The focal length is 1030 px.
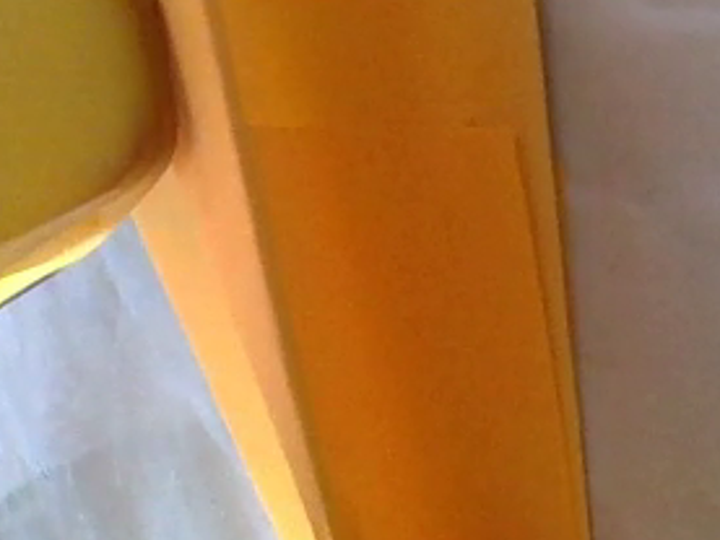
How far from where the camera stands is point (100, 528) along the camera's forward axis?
197 millimetres

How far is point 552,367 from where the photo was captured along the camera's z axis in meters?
0.080

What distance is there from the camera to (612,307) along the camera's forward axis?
0.075 m

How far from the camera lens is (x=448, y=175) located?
0.265 ft

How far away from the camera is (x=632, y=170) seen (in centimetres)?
7.1

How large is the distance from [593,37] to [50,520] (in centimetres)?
19.2

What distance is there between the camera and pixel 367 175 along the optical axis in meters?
0.084

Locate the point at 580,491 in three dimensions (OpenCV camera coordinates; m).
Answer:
(0.018, 0.018, 0.081)

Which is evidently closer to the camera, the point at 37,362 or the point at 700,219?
the point at 700,219

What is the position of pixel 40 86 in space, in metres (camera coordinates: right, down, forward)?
(-0.021, -0.012, 0.067)

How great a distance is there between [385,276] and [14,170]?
0.105 feet

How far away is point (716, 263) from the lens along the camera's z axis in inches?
2.63

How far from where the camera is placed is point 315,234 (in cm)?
8.7

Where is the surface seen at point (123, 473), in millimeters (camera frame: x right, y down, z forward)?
(-40, 35, 179)

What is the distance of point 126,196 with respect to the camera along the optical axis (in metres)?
0.074

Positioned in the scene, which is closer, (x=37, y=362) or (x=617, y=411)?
(x=617, y=411)

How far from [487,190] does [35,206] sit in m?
0.033
